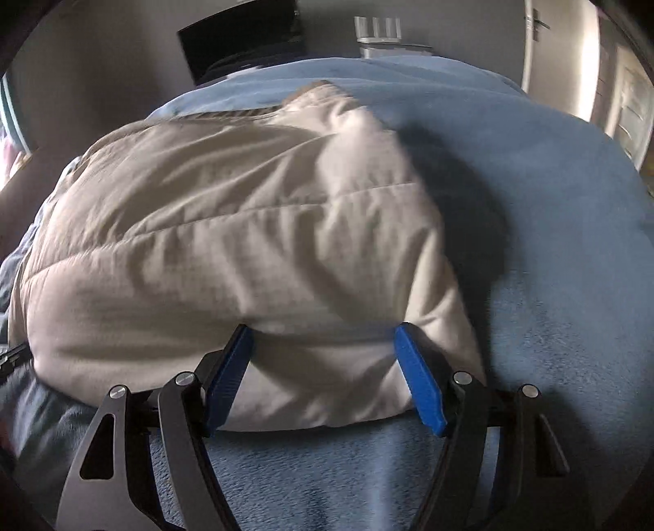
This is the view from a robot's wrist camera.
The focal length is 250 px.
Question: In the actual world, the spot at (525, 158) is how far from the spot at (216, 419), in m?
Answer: About 0.322 meters

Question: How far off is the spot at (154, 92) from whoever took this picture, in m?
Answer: About 1.208 meters

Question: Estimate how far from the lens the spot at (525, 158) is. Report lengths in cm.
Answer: About 18.7 centimeters

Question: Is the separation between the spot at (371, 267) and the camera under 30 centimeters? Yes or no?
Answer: Yes

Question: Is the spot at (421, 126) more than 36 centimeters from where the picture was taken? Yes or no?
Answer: No

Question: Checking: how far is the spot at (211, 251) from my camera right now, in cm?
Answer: About 11.1 centimeters

